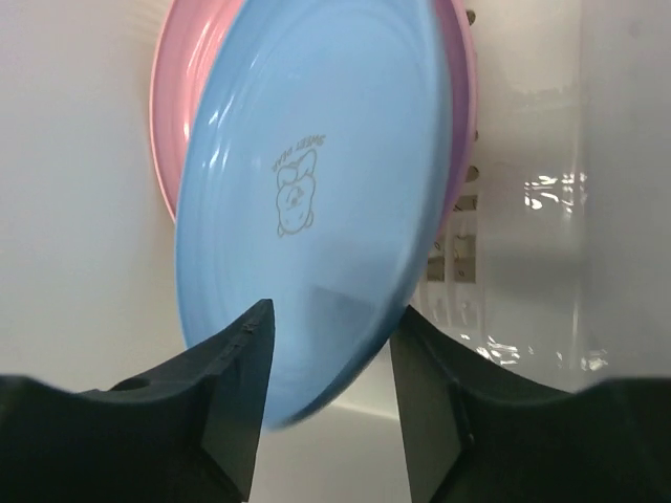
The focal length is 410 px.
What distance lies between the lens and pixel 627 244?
0.558 ft

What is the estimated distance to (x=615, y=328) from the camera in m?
0.18

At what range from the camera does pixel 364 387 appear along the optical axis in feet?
0.82

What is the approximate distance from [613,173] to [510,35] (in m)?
0.08

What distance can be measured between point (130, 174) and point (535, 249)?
0.761 ft

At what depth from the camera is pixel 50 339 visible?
0.712 ft

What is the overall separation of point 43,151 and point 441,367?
0.754 ft

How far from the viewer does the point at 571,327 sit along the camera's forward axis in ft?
0.61

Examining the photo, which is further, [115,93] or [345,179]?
[115,93]

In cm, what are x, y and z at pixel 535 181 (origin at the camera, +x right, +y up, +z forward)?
(9.2, 3.4, 18.8)

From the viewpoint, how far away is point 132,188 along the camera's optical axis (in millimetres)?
253

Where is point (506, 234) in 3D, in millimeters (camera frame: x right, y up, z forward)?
(82, 11, 198)

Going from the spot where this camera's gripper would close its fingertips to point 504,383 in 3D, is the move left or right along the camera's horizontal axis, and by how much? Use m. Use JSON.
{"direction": "right", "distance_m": 0.032}

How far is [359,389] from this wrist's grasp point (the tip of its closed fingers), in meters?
0.12

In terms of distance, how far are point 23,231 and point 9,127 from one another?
5.1 cm

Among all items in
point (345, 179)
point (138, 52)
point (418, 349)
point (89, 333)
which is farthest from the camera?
point (138, 52)

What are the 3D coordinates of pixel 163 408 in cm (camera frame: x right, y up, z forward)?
(-2.3, -2.0, 5.5)

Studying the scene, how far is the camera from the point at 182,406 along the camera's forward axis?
0.202 ft

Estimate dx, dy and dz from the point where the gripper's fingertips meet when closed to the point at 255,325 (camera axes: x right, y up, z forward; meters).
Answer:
(-0.021, 0.000, -0.035)

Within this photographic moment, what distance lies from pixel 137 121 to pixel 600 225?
0.26m

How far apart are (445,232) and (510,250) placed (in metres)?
0.03

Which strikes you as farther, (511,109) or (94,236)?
(94,236)

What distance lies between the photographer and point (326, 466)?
0.21 metres

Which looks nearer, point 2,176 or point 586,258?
point 586,258

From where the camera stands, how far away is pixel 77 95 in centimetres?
22.5

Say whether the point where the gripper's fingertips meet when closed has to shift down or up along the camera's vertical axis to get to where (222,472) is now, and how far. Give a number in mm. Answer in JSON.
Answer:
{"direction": "down", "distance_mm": 24}

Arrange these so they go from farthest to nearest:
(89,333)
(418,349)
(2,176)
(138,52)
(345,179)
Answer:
(138,52)
(89,333)
(2,176)
(345,179)
(418,349)
